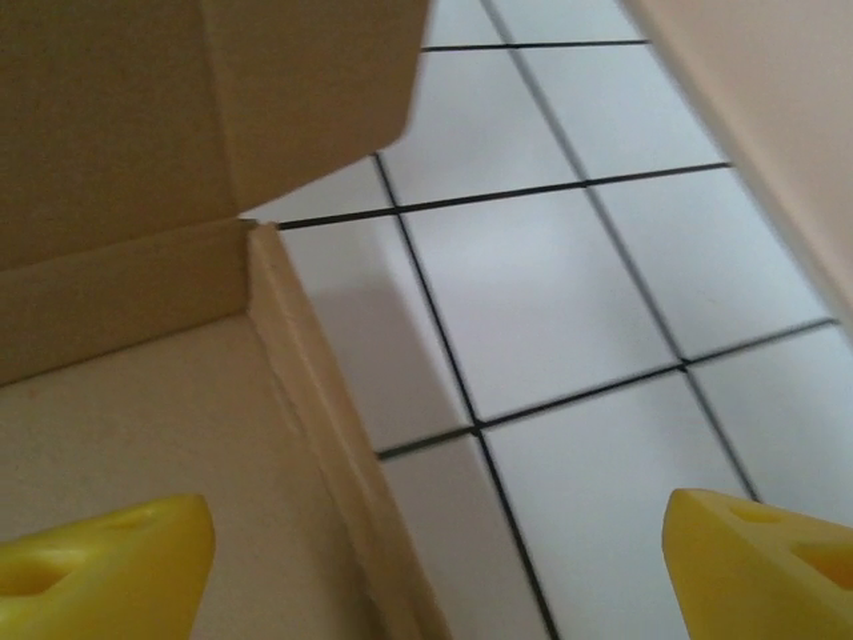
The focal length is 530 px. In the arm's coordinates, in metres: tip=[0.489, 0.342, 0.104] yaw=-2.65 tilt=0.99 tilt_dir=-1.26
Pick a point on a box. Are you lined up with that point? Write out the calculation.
Box: at (167, 363)
Going straight down, the gripper lands at: (391, 546)
Error right in the picture ≈ -0.071 m
Error up in the picture ≈ 0.062 m
Picture right, in the arm's axes = (cos(yaw), sin(yaw)) = (cos(-2.65), sin(-2.65)) = (-0.882, -0.472)
Picture up, in the arm's axes = (-sin(yaw), cos(yaw)) = (0.472, -0.882)
Move = error right × picture right + error up × picture up = -0.071 × (-0.882, -0.472) + 0.062 × (0.472, -0.882) = (0.092, -0.021) m
Target = tip + move = (0.489, 0.342) + (0.092, -0.021) = (0.581, 0.321) m
Length of the move = √(0.092² + (-0.021)²) = 0.094 m
Lined up (within 0.02 m)? 0.094 ≥ 0.02, so no
